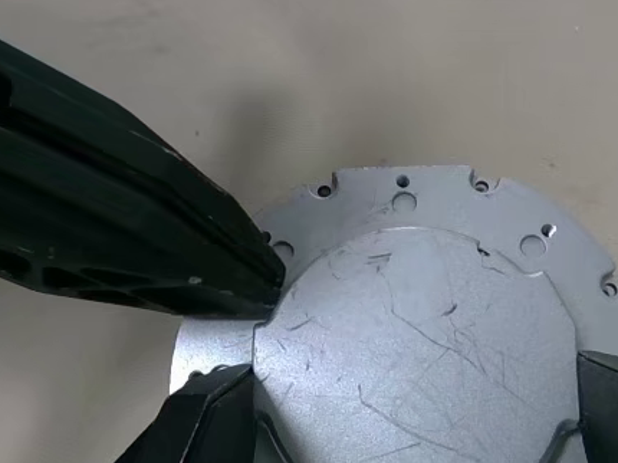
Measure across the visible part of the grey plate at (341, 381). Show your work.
Physical size ≈ 7.2 cm
Endpoints: (177, 343), (577, 436)
Size in pixels = √((577 − 177)² + (436 − 343)²) = 411 px
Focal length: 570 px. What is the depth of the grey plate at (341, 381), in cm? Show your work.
Distance = focal length × physical size ÷ size in pixels = 570 × 7.2 ÷ 411 = 10.0 cm
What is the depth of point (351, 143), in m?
0.142
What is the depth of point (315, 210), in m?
0.109
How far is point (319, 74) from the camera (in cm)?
14.4
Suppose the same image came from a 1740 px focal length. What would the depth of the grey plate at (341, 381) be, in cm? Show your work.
Distance = focal length × physical size ÷ size in pixels = 1740 × 7.2 ÷ 411 = 30.5 cm
